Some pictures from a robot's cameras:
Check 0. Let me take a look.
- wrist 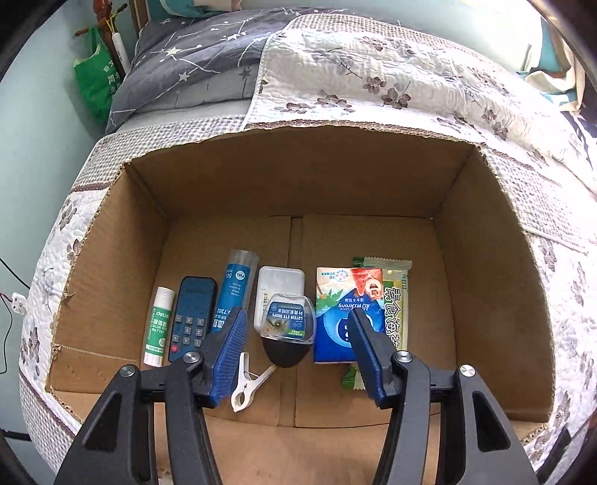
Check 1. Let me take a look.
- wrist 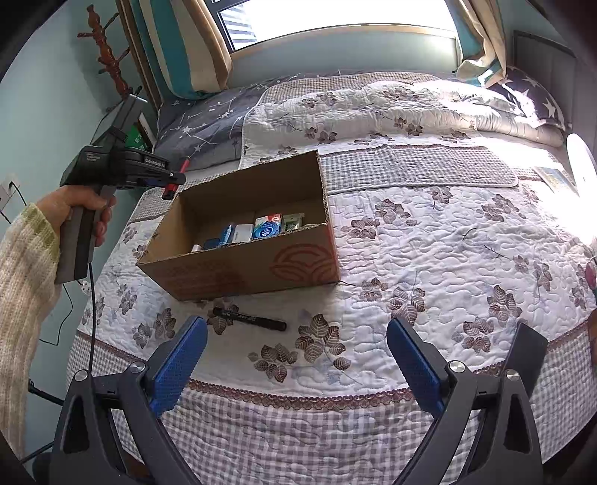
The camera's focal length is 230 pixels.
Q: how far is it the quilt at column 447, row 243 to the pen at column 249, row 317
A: 35 centimetres
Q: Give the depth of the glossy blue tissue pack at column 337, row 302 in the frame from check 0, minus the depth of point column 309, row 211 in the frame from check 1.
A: -30 centimetres
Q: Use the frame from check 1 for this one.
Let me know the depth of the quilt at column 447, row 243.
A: 33 centimetres
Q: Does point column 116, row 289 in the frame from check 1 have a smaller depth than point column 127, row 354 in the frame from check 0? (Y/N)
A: N
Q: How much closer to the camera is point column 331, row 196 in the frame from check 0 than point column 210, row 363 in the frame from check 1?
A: 11 centimetres
